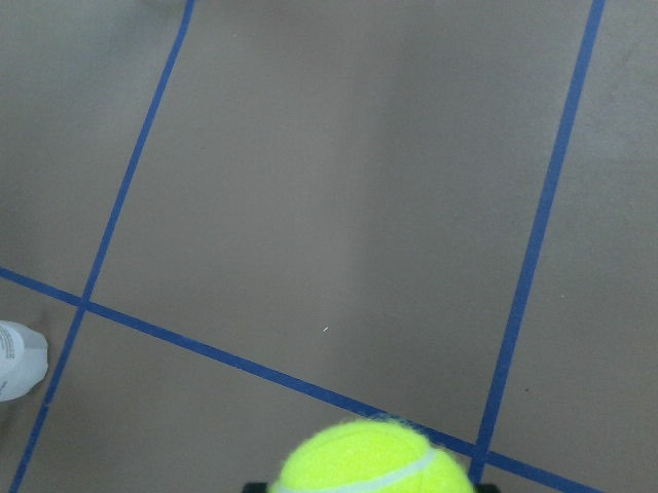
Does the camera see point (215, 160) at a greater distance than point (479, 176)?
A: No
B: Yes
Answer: B: Yes
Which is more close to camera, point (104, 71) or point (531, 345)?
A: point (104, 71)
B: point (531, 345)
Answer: B: point (531, 345)
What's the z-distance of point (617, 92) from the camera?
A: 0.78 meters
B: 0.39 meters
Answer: B: 0.39 meters
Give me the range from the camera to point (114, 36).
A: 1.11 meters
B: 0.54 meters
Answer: B: 0.54 meters
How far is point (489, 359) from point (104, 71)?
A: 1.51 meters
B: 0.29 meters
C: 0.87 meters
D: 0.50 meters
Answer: D: 0.50 meters
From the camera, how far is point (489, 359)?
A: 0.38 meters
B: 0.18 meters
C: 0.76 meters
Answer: A: 0.38 meters
